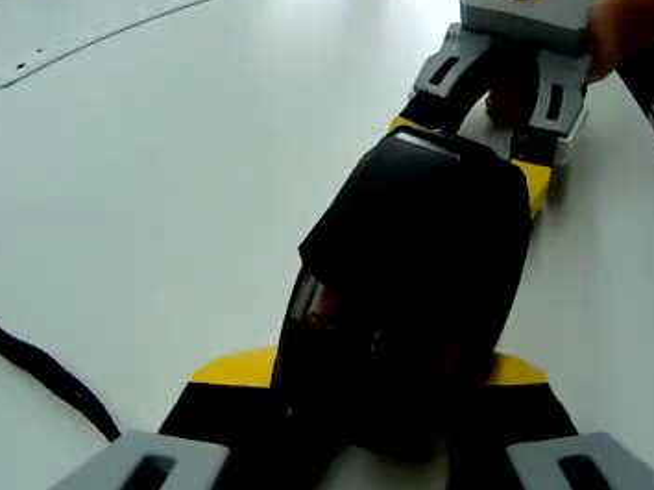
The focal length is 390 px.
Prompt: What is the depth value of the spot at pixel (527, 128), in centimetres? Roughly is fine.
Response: 17 centimetres

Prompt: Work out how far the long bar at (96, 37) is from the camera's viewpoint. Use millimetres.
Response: 302 millimetres

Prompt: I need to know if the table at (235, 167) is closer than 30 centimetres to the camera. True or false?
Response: True

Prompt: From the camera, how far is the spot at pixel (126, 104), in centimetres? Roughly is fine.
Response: 23 centimetres

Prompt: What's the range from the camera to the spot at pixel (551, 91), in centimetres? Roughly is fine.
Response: 17 centimetres

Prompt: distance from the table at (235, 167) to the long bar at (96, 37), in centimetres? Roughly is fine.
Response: 26 centimetres

